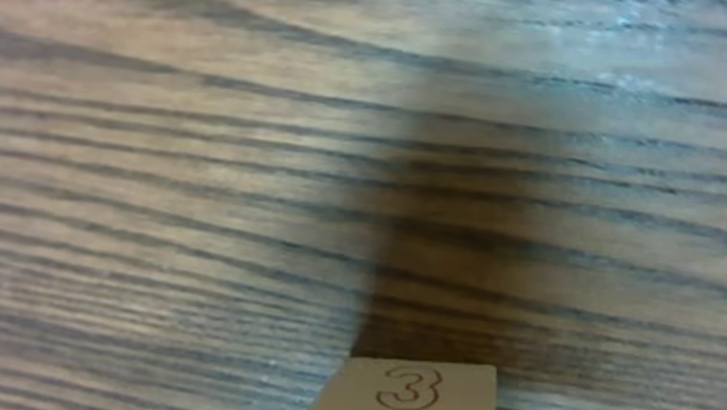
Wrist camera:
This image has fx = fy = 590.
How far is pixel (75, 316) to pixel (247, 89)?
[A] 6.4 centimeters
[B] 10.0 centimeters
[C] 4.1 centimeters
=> A
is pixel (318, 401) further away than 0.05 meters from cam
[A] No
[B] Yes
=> B
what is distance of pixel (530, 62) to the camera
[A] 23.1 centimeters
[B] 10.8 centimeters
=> B
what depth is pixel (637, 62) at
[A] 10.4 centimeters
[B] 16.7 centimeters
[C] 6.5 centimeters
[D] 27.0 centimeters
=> A
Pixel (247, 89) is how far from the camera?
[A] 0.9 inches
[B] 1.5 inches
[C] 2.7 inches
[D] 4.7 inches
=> D
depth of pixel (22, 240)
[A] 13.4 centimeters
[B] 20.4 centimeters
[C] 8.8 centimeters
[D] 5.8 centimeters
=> A
